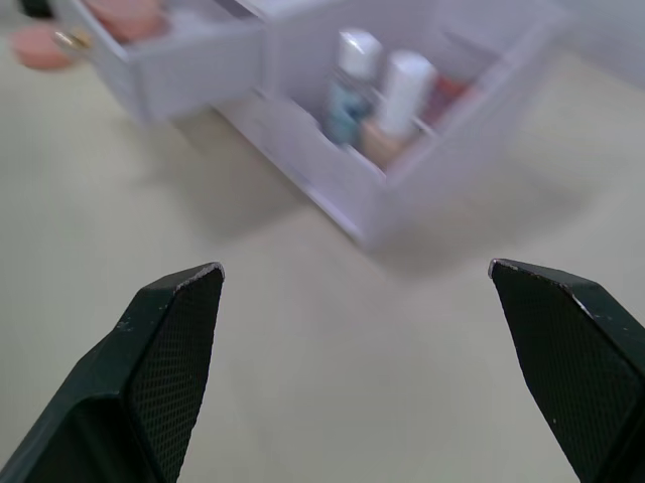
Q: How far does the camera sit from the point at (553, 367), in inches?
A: 3.0 inches.
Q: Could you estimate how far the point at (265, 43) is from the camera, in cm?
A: 25.2 centimetres.
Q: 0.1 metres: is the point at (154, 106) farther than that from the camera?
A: Yes.
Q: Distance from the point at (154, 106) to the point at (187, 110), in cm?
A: 2.1 centimetres.
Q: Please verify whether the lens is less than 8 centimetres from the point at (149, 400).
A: Yes.
